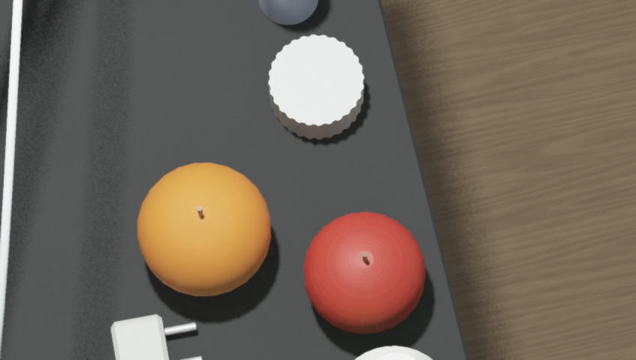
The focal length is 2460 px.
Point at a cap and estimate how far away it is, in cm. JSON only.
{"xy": [316, 86], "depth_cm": 135.8}
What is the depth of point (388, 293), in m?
1.297
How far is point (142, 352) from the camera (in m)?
1.332
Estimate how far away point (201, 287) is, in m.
1.311
